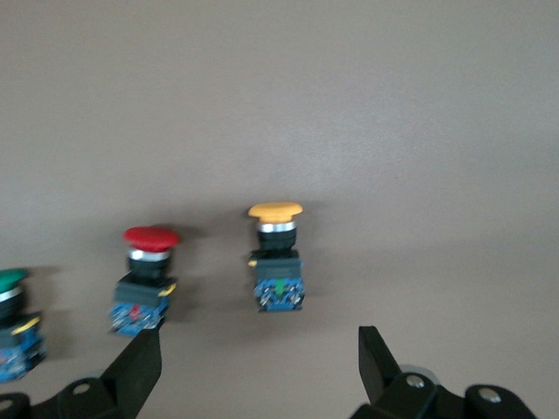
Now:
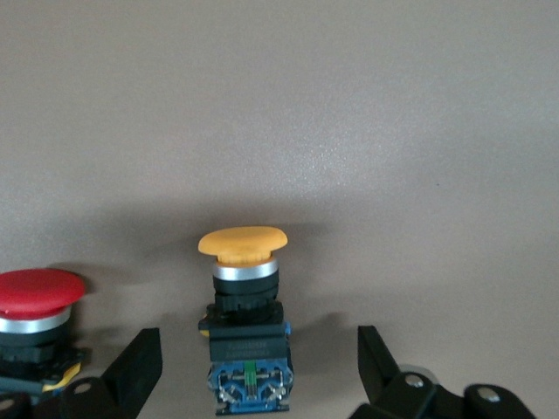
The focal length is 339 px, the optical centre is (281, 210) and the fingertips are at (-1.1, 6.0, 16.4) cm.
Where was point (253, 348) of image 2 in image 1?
[282, 271]
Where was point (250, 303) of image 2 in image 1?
[279, 245]
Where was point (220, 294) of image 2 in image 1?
[262, 240]
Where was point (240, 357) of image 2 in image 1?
[274, 276]
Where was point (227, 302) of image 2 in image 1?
[266, 245]
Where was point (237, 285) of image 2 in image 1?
[271, 235]
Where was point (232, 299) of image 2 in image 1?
[269, 243]
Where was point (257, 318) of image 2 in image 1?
[284, 254]
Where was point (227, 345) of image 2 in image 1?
[266, 269]
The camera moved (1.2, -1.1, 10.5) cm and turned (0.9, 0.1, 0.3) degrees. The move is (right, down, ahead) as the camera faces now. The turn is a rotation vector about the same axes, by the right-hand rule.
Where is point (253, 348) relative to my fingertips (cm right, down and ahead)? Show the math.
Match in image 1: (282, 271)
Lens distortion: small
With the camera's turn undone = (282, 271) rotated by (-0.9, -0.1, -0.3) degrees = (282, 277)
Parallax in y = 277 − 348 = -71 px
Pixels from centre = 277 − 210 = 67 px
Depth = (focal length × move down − pixels from centre × move ahead) ÷ parallax = (339 × (-1.1) − 67 × 10.5) ÷ (-71) = (-372.9 − 703.5) ÷ (-71) = -1076.4 ÷ (-71) = 15.2 cm
Right of the camera = (x − centre x) × depth ÷ focal length = (253 − 281) × 15.2 ÷ 339 = -1.3 cm
Down from the camera = (y − centre y) × depth ÷ focal length = (348 − 210) × 15.2 ÷ 339 = 6.2 cm
Offset = (right, down, depth) − fingertips = (-1.3, 6.2, 15.2) − (-1.1, 6.0, 16.4) = (-0.2, 0.2, -1.2) cm
Between the fingers? yes
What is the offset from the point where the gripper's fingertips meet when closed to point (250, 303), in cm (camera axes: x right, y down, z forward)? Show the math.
Match in image 1: (279, 245)
Lens distortion: small
With the camera's turn undone = (279, 245) rotated by (-0.9, -0.1, -0.3) degrees = (279, 250)
Parallax in y = 250 − 303 = -53 px
Pixels from centre = 250 − 210 = 40 px
Depth = (focal length × move down − pixels from centre × move ahead) ÷ parallax = (339 × (-1.1) − 40 × 10.5) ÷ (-53) = (-372.9 − 420) ÷ (-53) = -792.9 ÷ (-53) = 15.0 cm
Right of the camera = (x − centre x) × depth ÷ focal length = (250 − 281) × 15.0 ÷ 339 = -1.4 cm
Down from the camera = (y − centre y) × depth ÷ focal length = (303 − 210) × 15.0 ÷ 339 = 4.1 cm
Offset = (right, down, depth) − fingertips = (-1.4, 4.1, 15.0) − (-1.1, 6.0, 16.4) = (-0.3, -1.9, -1.4) cm
Between the fingers? no
